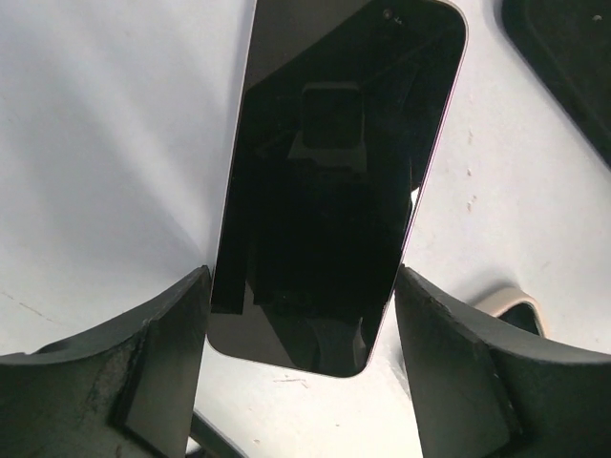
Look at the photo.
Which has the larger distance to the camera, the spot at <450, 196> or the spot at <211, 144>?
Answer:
the spot at <450, 196>
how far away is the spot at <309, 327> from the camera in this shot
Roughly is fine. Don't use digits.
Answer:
sixteen centimetres
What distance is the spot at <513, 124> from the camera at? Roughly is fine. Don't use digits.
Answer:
sixteen centimetres
